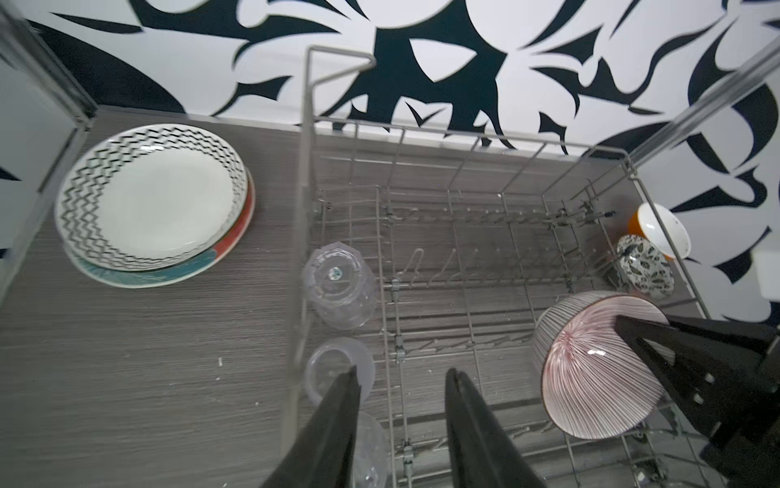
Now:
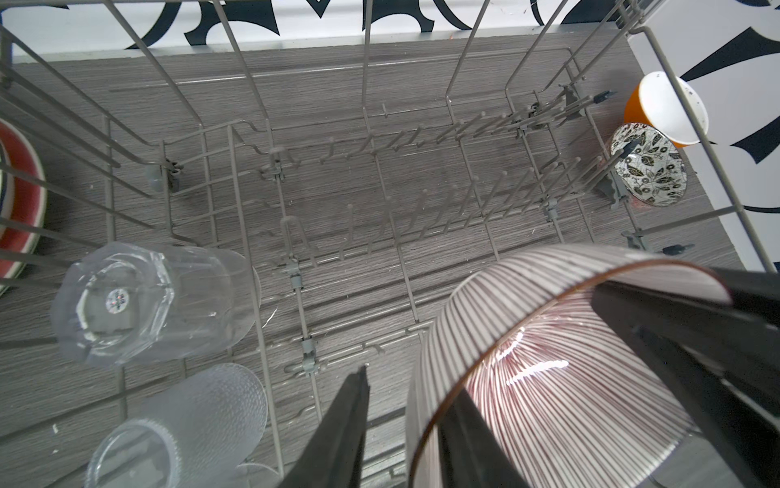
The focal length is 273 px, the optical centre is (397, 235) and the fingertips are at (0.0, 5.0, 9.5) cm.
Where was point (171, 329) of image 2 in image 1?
[357, 297]
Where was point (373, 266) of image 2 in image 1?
[438, 300]
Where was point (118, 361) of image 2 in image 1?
[330, 306]
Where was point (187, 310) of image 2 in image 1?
[364, 290]
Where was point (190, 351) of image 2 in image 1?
[355, 316]
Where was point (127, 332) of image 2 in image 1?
[338, 292]
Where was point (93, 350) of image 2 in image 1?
[320, 296]
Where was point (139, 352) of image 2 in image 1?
[343, 304]
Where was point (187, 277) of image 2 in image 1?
[365, 270]
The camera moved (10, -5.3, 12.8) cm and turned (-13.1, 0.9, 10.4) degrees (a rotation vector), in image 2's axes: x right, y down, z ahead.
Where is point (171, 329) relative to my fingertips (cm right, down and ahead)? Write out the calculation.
Match in image 1: (357, 297)
Lens distortion: small
With the camera's turn undone = (357, 297) rotated by (13.1, -0.9, -10.4) degrees = (360, 240)
Shift in x = 360 - 171 = 189 px
Pixels from centre = 360 - 397 = -37 px
Depth = (focal length * move right - pixels from centre * move ahead) / shift = (273 * 10 - (-37) * 12.8) / 189 = (2730 - (-473.6)) / 189 = 3203.6 / 189 = 17.0 cm
Right of the camera ≈ -14.1 cm
Down from the camera ≈ 5.5 cm
Offset = (right, down, depth) - fingertips = (-14.1, 5.5, 17.0) - (0.0, 5.0, 9.5) = (-14.1, 0.5, 7.5) cm
Between the fingers? no
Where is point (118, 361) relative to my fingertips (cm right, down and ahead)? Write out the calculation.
Match in image 1: (330, 306)
Lens distortion: small
With the camera's turn undone = (330, 306) rotated by (13.1, -0.9, -10.4) degrees = (336, 253)
Shift in x = 336 - 118 = 218 px
Pixels from centre = 336 - 397 = -61 px
Depth = (focal length * move right - pixels from centre * move ahead) / shift = (273 * 10 - (-61) * 12.8) / 218 = (2730 - (-780.8)) / 218 = 3510.8 / 218 = 16.1 cm
Right of the camera ≈ -16.5 cm
Down from the camera ≈ 7.0 cm
Offset = (right, down, depth) - fingertips = (-16.5, 7.0, 16.1) - (0.0, 5.0, 9.5) = (-16.5, 2.0, 6.6) cm
Between the fingers? no
